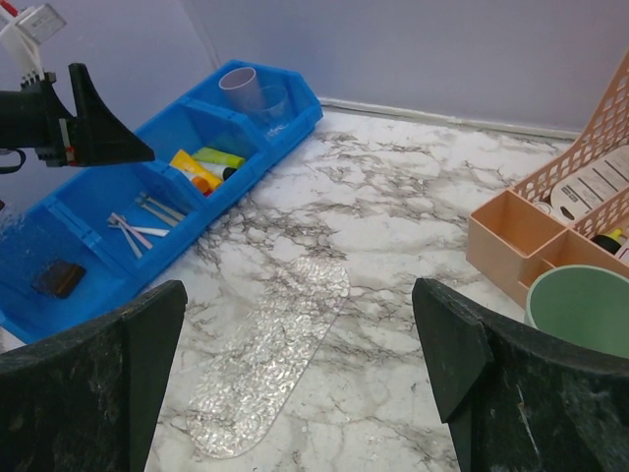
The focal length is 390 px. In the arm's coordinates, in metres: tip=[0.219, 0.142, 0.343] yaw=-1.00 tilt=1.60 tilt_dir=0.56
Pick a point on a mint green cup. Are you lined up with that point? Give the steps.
Mint green cup: pixel (577, 304)
Where the gripper would land if lowered straight down: (385, 463)
Error right in the picture ~ 0.193 m
Error up in the picture ~ 0.090 m
Picture right, in the arm's axes = (cos(yaw), sin(yaw)) = (cos(-1.00), sin(-1.00)) = (0.540, -0.841)
Picture up, in the arm's axes = (-sin(yaw), cos(yaw)) = (0.841, 0.540)
Move = error right * picture right + error up * picture up = 0.193 * (0.540, -0.841) + 0.090 * (0.841, 0.540) = (0.180, -0.114) m
New position = tip + move = (0.219, 0.142) + (0.180, -0.114) = (0.399, 0.028) m
Length of the move = sqrt(0.180**2 + (-0.114)**2) = 0.213 m
Lined up (within 0.02 m)? 0.213 >= 0.02, so no
